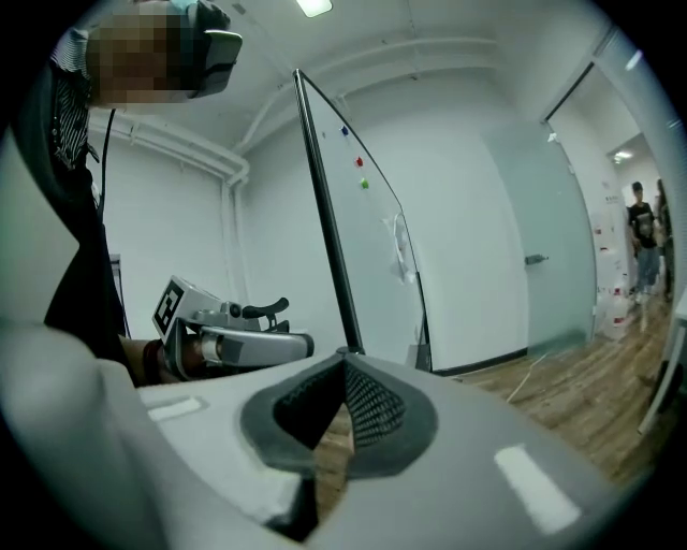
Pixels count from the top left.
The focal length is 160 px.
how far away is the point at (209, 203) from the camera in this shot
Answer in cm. 128.1 cm
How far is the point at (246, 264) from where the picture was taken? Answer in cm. 154.4 cm
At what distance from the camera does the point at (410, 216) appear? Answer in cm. 107.7 cm
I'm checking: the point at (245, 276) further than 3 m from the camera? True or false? false
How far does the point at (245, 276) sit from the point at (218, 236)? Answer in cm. 48.6 cm
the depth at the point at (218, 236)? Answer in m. 1.342 m
